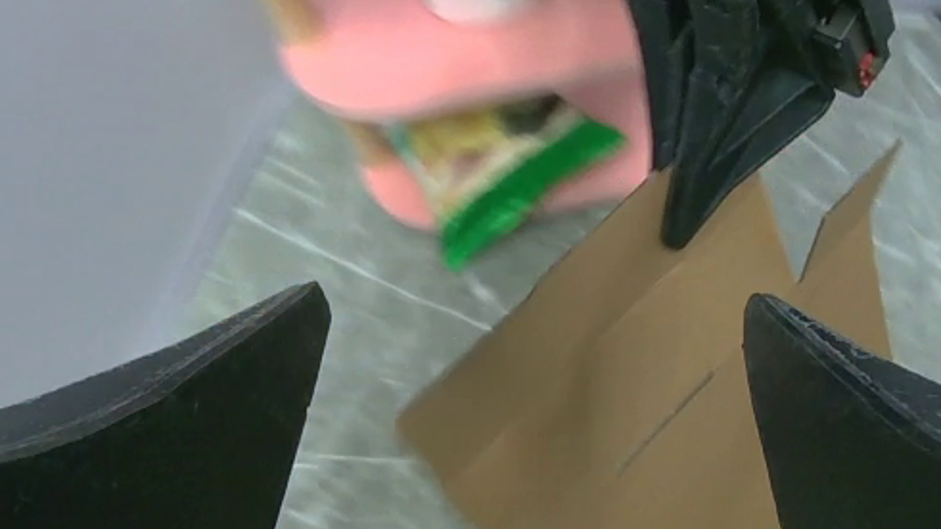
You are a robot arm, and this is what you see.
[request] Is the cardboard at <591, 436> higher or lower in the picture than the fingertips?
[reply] Lower
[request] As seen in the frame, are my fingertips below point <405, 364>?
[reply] No
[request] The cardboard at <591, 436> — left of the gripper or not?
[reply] No
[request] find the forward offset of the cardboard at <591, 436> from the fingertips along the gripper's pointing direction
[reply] 1.6 in
